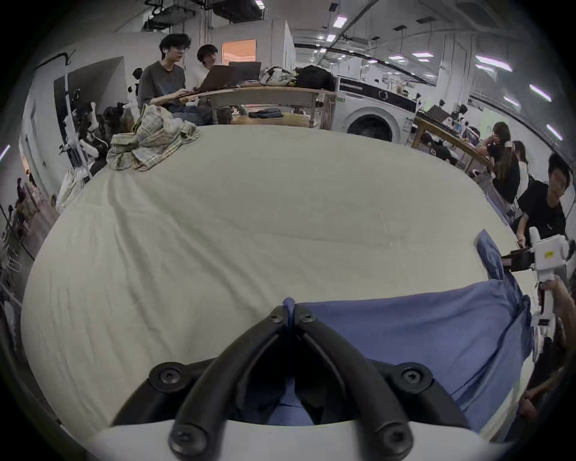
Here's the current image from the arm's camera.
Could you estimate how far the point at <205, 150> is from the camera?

42.3 centimeters, roughly.

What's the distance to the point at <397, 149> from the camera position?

The depth is 61.6 centimeters.

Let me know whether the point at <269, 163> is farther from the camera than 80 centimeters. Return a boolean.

False

